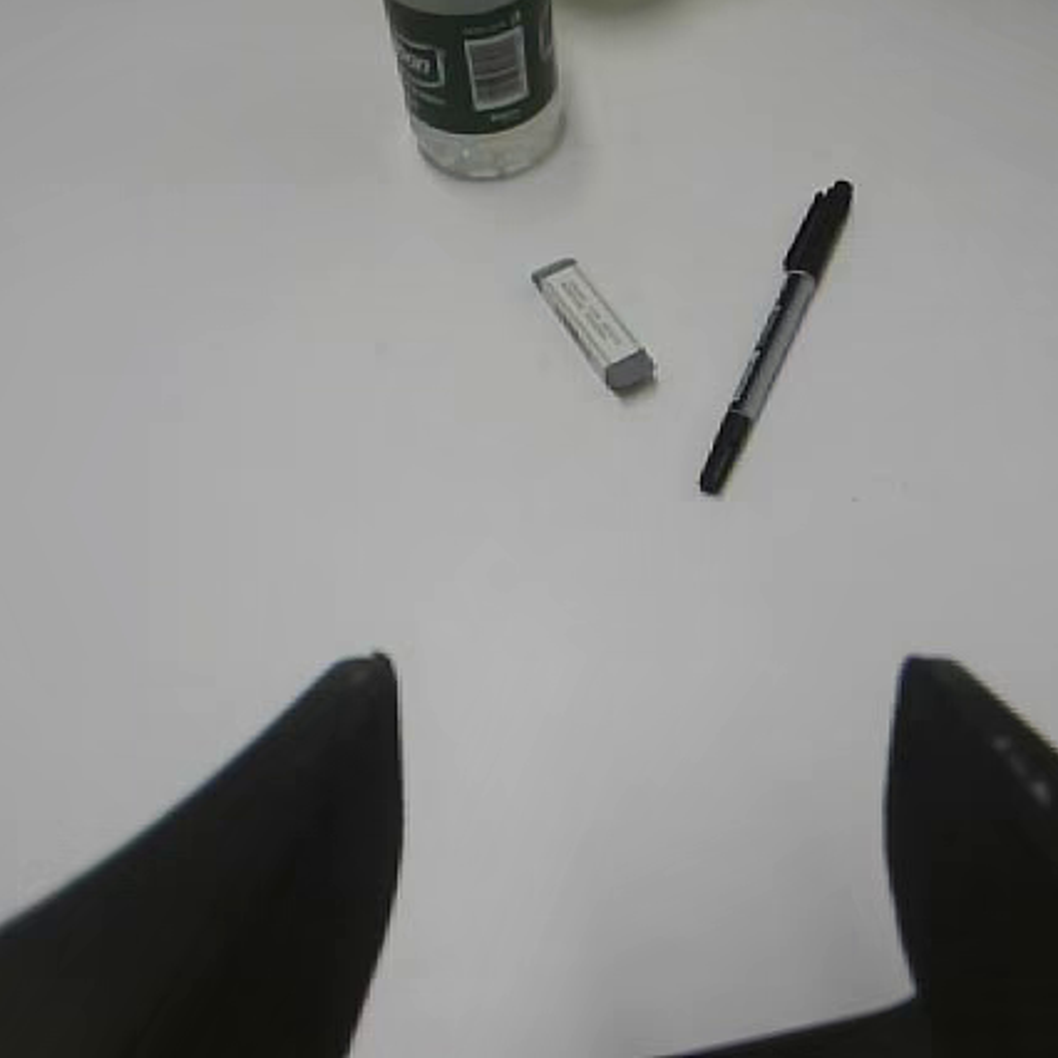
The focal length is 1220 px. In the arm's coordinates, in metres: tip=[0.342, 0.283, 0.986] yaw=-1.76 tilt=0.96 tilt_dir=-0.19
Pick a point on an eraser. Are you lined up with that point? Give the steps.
Eraser: pixel (592, 324)
Where the gripper would land if it went straight down: (626, 1045)
Offset right in the image ≈ -0.013 m
Offset up in the image ≈ 0.217 m
Image right, in the arm's axes = (cos(yaw), sin(yaw)) = (cos(-1.76), sin(-1.76)) = (-0.188, -0.982)
Image up, in the arm's axes = (-sin(yaw), cos(yaw)) = (0.982, -0.188)
Move = offset right * image right + offset up * image up = -0.013 * (-0.188, -0.982) + 0.217 * (0.982, -0.188) = (0.216, -0.028) m
New position = tip + move = (0.342, 0.283) + (0.216, -0.028) = (0.558, 0.255) m
Length of the move = sqrt(0.216^2 + (-0.028)^2) = 0.218 m
Lined up (within 0.02 m)? 0.218 >= 0.02, so no
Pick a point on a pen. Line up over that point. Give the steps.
Pen: pixel (781, 334)
Where the gripper would land if it went straight down: (626, 1045)
Offset right in the image ≈ 0.052 m
Offset up in the image ≈ 0.215 m
Image right, in the arm's axes = (cos(yaw), sin(yaw)) = (cos(-1.76), sin(-1.76)) = (-0.188, -0.982)
Image up, in the arm's axes = (-sin(yaw), cos(yaw)) = (0.982, -0.188)
Move = offset right * image right + offset up * image up = 0.052 * (-0.188, -0.982) + 0.215 * (0.982, -0.188) = (0.201, -0.091) m
New position = tip + move = (0.342, 0.283) + (0.201, -0.091) = (0.543, 0.192) m
Length of the move = sqrt(0.201^2 + (-0.091)^2) = 0.221 m
Lined up before the move (within 0.02 m)? 0.221 >= 0.02, so no
